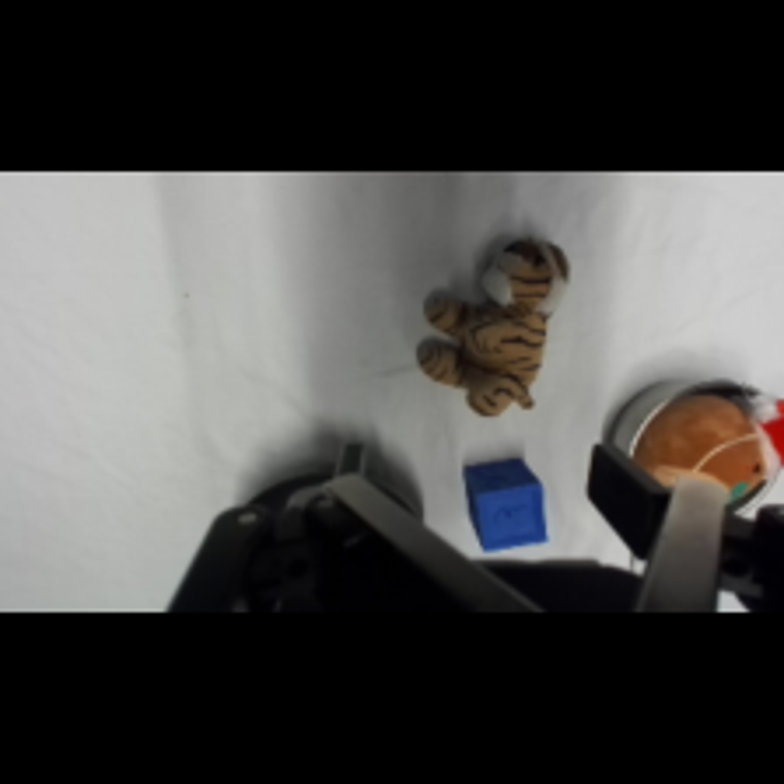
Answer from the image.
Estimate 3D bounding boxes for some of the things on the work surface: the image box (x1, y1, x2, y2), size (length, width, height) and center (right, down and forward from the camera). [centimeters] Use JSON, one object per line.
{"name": "tiger plush toy", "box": [420, 242, 570, 416], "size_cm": [12.4, 9.4, 7.9], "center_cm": [7.5, -4.7, 31.8]}
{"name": "blue cube", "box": [466, 458, 546, 553], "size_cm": [6.1, 5.9, 4.9], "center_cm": [9.5, 9.5, 37.1]}

